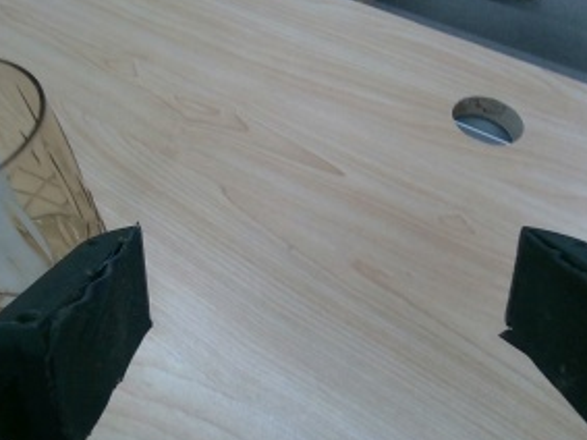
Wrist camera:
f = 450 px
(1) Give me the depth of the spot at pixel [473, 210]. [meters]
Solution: approximately 0.27 m
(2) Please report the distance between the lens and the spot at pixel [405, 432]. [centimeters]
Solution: approximately 20 cm
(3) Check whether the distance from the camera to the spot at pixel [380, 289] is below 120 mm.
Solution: no
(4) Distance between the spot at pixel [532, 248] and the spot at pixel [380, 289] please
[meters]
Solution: approximately 0.15 m
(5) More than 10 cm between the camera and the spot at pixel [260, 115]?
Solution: yes
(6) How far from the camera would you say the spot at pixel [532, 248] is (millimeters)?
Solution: approximately 86 mm
